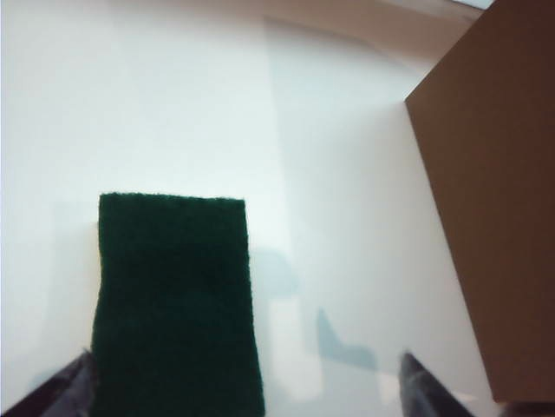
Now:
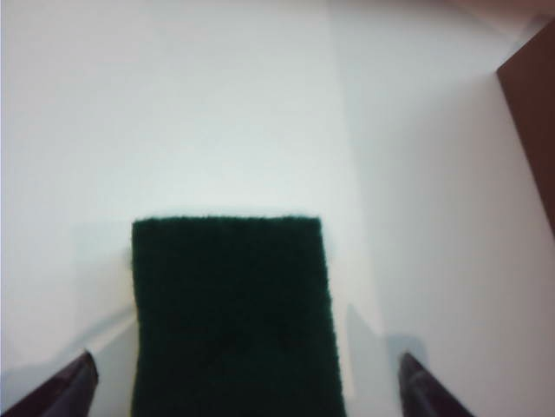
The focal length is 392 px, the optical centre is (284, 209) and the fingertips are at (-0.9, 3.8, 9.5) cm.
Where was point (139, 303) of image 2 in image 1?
[102, 252]
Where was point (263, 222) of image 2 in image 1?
[200, 201]
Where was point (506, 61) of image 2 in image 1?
[408, 92]
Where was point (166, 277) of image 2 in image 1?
[122, 233]
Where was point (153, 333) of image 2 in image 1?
[111, 274]
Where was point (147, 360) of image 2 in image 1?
[107, 293]
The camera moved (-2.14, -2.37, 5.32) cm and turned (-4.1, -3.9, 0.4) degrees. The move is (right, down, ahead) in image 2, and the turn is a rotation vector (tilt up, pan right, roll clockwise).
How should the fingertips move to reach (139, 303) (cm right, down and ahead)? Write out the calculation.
Same point in image 1: (102, 252)
Lens distortion: small
With the camera's turn undone = (102, 252) rotated by (4.1, 3.9, -0.4) degrees = (135, 224)
Parallax in y = 224 - 303 = -79 px
Pixels from centre = 224 - 209 = 15 px
Depth = (focal length * move down - pixels from centre * move ahead) / parallax = (392 * (-2.37) - 15 * 5.32) / (-79) = (-929.04 - 79.8) / (-79) = -1008.84 / (-79) = 12.8 cm
Right of the camera = (x - centre x) * depth / focal length = (139 - 284) * 12.8 / 392 = -4.7 cm
Down from the camera = (y - centre y) * depth / focal length = (303 - 209) * 12.8 / 392 = 3.1 cm
From the fingertips = (right, down, depth) - fingertips = (-4.7, 3.1, 12.8) - (-0.9, 3.8, 9.5) = (-3.8, -0.7, 3.3) cm
Between the fingers? no
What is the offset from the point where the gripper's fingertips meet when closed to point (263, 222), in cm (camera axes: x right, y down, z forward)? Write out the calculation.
Same point in image 1: (200, 201)
Lens distortion: small
With the camera's turn undone = (200, 201) rotated by (4.1, 3.9, -0.4) degrees = (227, 174)
Parallax in y = 174 - 222 = -48 px
Pixels from centre = 174 - 209 = -35 px
Depth = (focal length * move down - pixels from centre * move ahead) / parallax = (392 * (-2.37) - (-35) * 5.32) / (-48) = (-929.04 - (-186.2)) / (-48) = -742.84 / (-48) = 15.5 cm
Right of the camera = (x - centre x) * depth / focal length = (263 - 284) * 15.5 / 392 = -0.8 cm
Down from the camera = (y - centre y) * depth / focal length = (222 - 209) * 15.5 / 392 = 0.5 cm
From the fingertips = (right, down, depth) - fingertips = (-0.8, 0.5, 15.5) - (-0.9, 3.8, 9.5) = (0.1, -3.3, 6.0) cm
Between the fingers? no
